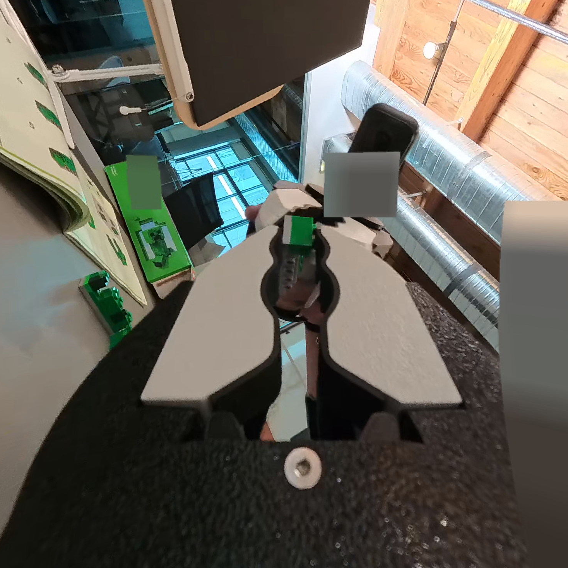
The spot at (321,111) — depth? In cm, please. approx. 316.1 cm
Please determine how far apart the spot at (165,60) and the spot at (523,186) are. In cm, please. approx. 246.4 cm
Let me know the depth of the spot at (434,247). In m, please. approx. 2.779 m
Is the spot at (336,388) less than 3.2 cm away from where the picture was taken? no
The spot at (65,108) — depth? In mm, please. approx. 465 mm
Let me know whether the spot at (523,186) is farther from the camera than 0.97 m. yes
